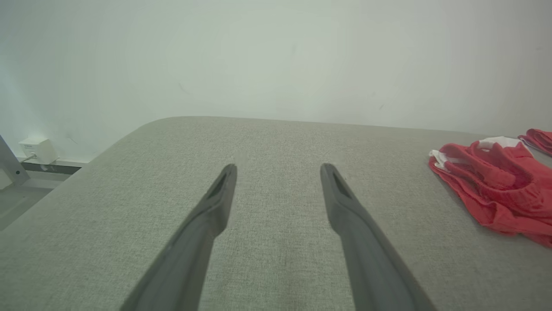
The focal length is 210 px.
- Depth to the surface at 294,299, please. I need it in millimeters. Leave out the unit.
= 166
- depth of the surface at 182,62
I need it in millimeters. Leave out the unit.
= 579
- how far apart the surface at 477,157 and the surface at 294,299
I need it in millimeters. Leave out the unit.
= 272
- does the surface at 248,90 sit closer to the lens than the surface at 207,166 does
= no
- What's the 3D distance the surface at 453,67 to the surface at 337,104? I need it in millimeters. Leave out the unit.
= 320
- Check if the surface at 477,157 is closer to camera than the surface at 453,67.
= yes
